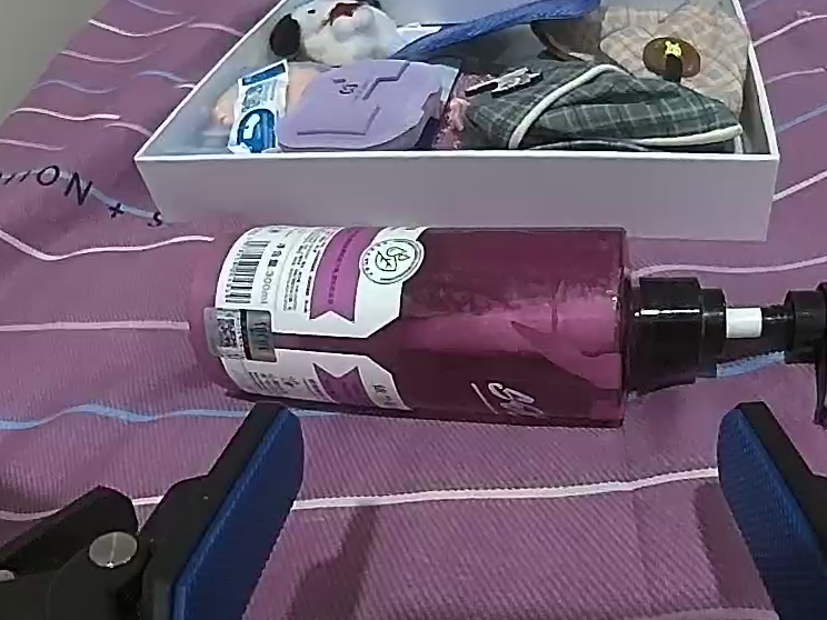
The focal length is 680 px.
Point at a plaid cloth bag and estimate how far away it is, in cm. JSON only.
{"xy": [576, 103], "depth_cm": 24.1}
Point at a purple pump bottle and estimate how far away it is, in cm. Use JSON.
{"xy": [396, 319], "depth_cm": 18.1}
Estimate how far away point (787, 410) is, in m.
0.179
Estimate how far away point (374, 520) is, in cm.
16.2
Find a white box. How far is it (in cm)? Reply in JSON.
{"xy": [656, 193], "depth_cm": 23.7}
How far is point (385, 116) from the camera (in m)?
0.262
